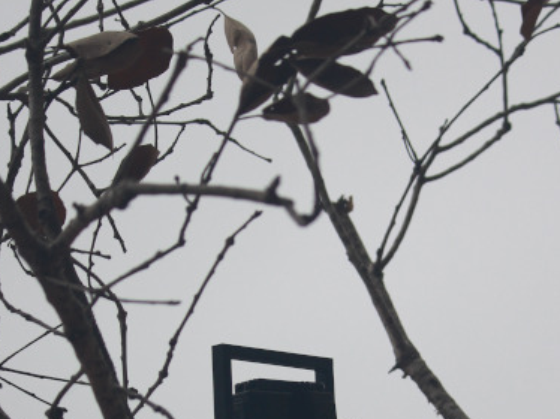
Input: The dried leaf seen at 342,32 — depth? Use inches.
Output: 49.7 in
